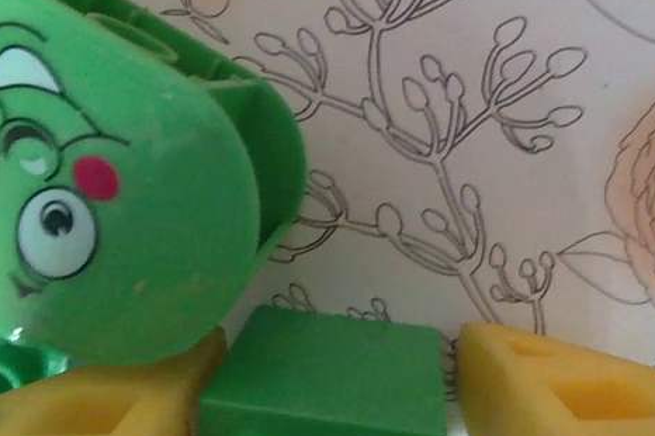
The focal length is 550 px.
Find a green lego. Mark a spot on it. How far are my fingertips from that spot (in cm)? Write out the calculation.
Where the fingertips would meet: pixel (345, 349), depth ≈ 9.3 cm
Green lego: pixel (316, 394), depth ≈ 7.4 cm
Ahead = object depth - fingertip depth = 7.4 - 9.3 = -1.9 cm
Right of the fingertips ≈ -0.4 cm
Down from the fingertips ≈ -0.1 cm
Total distance = sqrt(ahead^2 + right^2 + down^2) = sqrt((-1.9)^2 + (-0.4)^2 + (-0.1)^2) = 1.9 cm
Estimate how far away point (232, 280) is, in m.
0.063
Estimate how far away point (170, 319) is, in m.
0.064
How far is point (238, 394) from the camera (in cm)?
7.2
